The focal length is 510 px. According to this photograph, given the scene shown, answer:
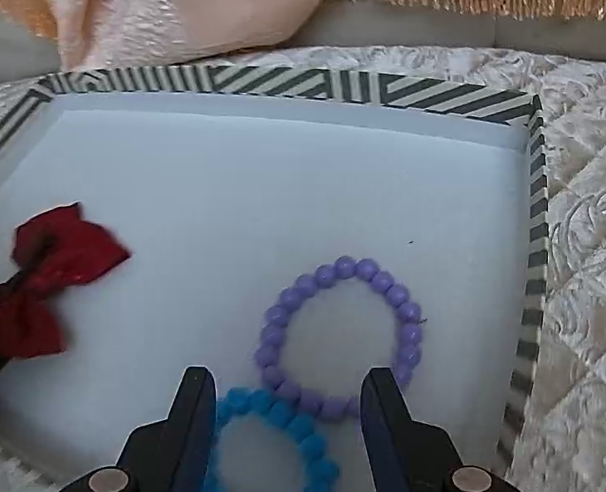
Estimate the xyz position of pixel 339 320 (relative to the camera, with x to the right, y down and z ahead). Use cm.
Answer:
(1.5, 3.0, 20.5)

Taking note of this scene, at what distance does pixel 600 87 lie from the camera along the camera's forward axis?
0.922 feet

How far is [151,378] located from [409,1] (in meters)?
0.27

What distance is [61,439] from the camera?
191 millimetres

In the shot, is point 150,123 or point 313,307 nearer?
point 313,307

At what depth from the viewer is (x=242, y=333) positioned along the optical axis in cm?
20.9

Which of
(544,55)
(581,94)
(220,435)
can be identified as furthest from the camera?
(544,55)

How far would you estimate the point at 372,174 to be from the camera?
0.833 feet

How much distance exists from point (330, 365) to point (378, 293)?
0.04 meters

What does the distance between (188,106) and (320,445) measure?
22.5 cm

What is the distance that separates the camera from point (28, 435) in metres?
0.19

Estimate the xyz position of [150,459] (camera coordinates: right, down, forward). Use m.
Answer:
(-0.027, 0.039, 0.084)

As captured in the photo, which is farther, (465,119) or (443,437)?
(465,119)

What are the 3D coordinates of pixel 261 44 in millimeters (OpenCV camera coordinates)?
(-29, -146, 351)

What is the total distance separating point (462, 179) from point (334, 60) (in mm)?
150

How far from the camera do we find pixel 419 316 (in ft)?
0.64

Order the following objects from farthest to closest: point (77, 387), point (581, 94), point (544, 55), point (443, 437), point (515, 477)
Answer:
point (544, 55), point (581, 94), point (77, 387), point (515, 477), point (443, 437)

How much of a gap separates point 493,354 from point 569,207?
0.302 ft

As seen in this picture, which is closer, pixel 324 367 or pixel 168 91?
pixel 324 367

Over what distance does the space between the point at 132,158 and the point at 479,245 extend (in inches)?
8.08

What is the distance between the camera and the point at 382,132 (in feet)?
0.89

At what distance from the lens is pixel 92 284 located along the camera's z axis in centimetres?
23.8

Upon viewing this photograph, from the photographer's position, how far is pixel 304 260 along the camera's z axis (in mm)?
228
